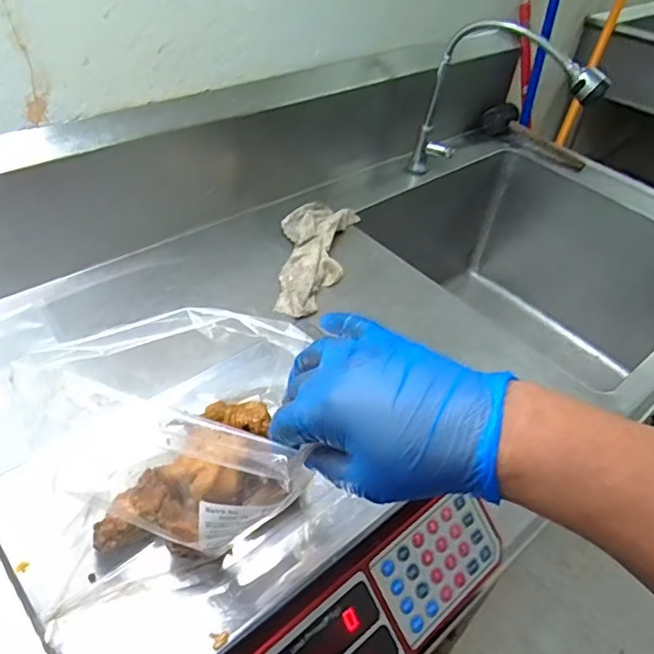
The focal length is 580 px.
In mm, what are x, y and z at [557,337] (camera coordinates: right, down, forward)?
(570, 26, 1444)

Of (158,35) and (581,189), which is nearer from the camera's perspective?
(158,35)

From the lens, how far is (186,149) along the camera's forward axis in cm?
88.5

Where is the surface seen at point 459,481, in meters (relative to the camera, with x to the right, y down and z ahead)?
(0.067, 0.078, 0.294)

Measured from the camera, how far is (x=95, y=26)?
0.72 m

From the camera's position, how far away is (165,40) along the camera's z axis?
786 mm

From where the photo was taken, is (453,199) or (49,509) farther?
(453,199)

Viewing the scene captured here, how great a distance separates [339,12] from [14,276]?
665 millimetres

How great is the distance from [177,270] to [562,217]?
90.1cm

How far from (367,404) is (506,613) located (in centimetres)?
140.7

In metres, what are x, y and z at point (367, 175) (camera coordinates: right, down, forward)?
(0.085, -0.321, 1.235)

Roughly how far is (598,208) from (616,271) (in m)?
0.15

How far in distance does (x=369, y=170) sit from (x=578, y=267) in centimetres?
55.6

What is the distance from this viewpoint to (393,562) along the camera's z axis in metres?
0.49

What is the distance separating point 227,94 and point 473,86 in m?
0.66

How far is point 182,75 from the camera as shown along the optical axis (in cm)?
82.8

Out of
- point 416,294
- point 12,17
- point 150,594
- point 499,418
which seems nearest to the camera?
point 499,418

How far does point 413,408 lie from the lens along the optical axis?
0.971ft

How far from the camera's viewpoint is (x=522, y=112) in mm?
1386

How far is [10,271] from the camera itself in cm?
80.8

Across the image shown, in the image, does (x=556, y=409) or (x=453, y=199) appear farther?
(x=453, y=199)

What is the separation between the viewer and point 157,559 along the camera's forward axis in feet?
1.47

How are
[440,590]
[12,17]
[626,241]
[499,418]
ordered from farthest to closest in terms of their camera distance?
[626,241] → [12,17] → [440,590] → [499,418]
